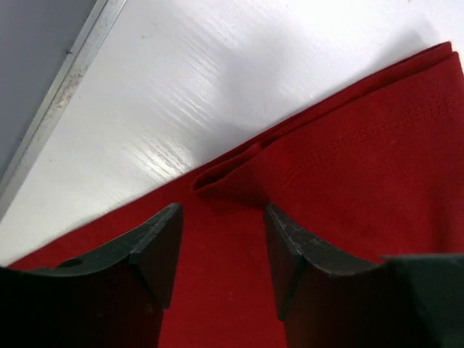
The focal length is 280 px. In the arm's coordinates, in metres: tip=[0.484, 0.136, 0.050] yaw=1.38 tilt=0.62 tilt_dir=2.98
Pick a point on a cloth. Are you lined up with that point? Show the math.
Cloth: pixel (365, 168)
Spot straight below the gripper: (224, 198)
Gap right in the image ≈ 0.077 m
Gap up in the image ≈ 0.019 m
Image right, in the arm's axes = (cos(yaw), sin(yaw)) = (cos(1.38), sin(1.38)) = (0.190, 0.982)
Image up, in the arm's axes = (-sin(yaw), cos(yaw)) = (-0.982, 0.190)
Move = gap right × image right + gap up × image up = 0.077 × (0.190, 0.982) + 0.019 × (-0.982, 0.190) = (-0.004, 0.079) m
Goal = tip + move = (0.484, 0.136) + (-0.004, 0.079) = (0.480, 0.215) m
Distance to move = √((-0.004)² + 0.079²) = 0.079 m
Lined up (within 0.02 m)? 0.079 ≥ 0.02, so no
